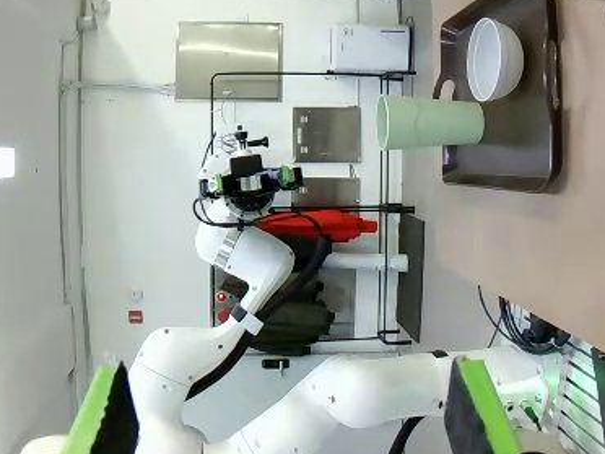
Is the point at (18, 189) farther from the camera than the point at (389, 248), or is it the other way around?
point at (389, 248)
Is the point at (602, 26) farther from the camera than the point at (121, 127), or is it the other way around?
point at (121, 127)
Is the point at (441, 21) farther from the camera than the point at (552, 111), or is it the other way around?
point at (441, 21)
Measure the point at (18, 189) to the point at (121, 127), straight line. Answer in centimetres. Leave out the unit.
120.4
How far from the camera would you say the point at (604, 275) is (centimetres)? Leave out the unit.
57.5
how far is the point at (602, 26) from the point at (389, 248) in real life
Answer in centimetres. Leave out the unit.
382.1
Using depth, how far is the point at (604, 275) from the point at (441, 21) (centimetres)? Leave out the unit.
67.3
